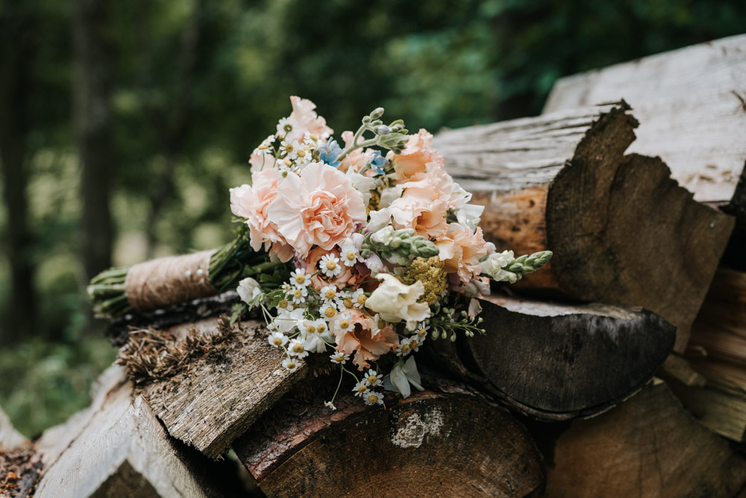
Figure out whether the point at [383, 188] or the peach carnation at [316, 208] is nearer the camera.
peach carnation at [316, 208]
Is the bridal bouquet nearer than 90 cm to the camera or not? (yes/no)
Yes
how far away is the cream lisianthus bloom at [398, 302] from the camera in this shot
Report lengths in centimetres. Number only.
38.8
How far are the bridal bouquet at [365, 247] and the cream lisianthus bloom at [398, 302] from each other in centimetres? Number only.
5.2
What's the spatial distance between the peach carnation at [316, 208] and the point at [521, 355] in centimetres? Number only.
20.7
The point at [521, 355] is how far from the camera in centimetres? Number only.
47.6
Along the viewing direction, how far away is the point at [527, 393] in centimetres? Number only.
47.5
